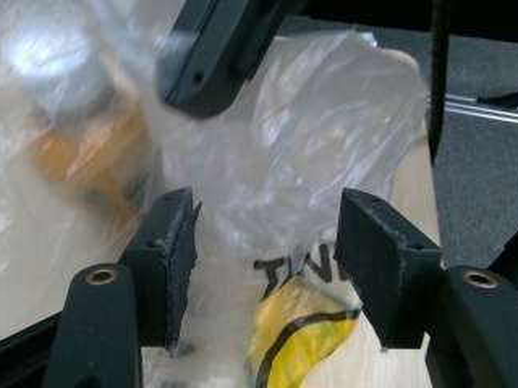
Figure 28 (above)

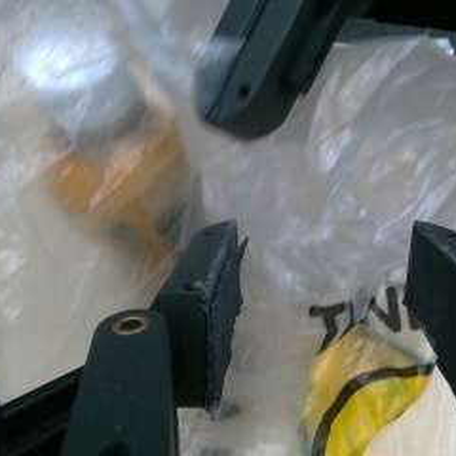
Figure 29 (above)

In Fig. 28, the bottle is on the left.
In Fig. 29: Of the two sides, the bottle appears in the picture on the left.
